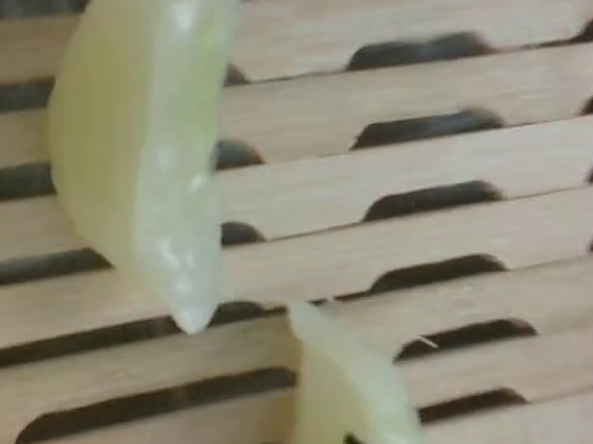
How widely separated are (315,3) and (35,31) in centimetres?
4.9

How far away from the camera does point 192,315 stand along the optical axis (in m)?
0.180

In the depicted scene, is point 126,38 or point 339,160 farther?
point 339,160

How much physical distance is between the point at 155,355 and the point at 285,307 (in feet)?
0.081

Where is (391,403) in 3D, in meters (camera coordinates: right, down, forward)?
(0.016, 0.030, 0.185)

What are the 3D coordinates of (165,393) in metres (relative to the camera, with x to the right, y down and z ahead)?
(-0.023, 0.030, 0.191)

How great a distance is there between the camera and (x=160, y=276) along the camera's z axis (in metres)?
0.174

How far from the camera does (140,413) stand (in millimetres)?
190

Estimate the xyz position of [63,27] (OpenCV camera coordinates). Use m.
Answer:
(-0.036, -0.030, 0.175)

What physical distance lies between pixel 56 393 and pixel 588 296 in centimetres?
10.6

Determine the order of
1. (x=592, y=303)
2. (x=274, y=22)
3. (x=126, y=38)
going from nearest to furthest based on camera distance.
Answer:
(x=126, y=38)
(x=274, y=22)
(x=592, y=303)

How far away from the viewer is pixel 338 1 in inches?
7.68

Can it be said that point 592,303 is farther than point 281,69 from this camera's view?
Yes

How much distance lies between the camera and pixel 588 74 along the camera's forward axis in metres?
0.219

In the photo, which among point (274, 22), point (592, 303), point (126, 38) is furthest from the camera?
point (592, 303)

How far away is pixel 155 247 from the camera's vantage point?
17.2 centimetres

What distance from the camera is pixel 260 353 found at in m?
0.193

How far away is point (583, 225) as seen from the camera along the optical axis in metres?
0.220

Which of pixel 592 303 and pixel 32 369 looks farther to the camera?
pixel 592 303

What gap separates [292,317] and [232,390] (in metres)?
0.017

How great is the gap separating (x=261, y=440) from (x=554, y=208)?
7.2cm

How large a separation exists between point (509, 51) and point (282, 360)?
7.2cm

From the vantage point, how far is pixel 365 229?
201 mm
